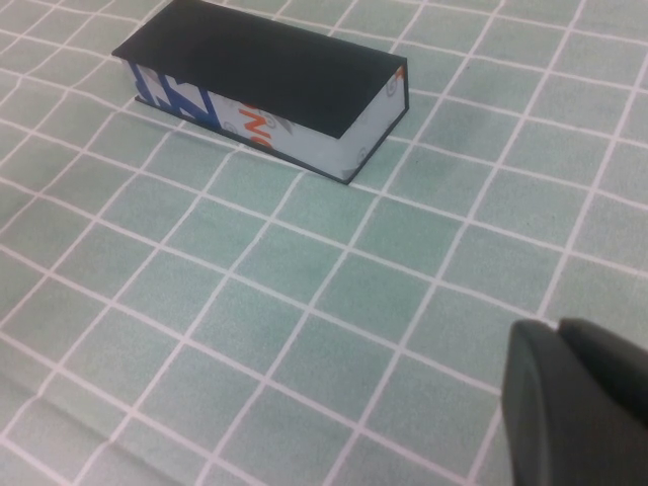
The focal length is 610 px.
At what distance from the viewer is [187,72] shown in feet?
1.21

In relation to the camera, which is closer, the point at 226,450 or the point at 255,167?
the point at 226,450

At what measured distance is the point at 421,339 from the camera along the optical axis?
0.927ft

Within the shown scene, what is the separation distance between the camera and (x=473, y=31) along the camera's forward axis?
40.9cm

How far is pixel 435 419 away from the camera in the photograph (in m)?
0.26

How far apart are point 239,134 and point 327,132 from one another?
2.85 inches

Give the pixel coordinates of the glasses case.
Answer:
(264, 82)

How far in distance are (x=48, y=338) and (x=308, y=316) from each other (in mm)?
137

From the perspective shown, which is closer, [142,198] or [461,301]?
[461,301]

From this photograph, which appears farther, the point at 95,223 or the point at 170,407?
the point at 95,223

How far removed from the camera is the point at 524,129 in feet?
1.15

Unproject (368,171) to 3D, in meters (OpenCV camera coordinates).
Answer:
(0.026, -0.048, 0.350)

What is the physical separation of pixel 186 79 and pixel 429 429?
0.794 feet

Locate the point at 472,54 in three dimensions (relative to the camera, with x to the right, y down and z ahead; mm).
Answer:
(96, -130, 397)

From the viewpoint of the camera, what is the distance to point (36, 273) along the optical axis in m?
0.35

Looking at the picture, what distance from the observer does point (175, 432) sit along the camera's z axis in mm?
279

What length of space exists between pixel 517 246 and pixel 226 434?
165mm

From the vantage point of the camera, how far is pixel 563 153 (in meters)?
0.34
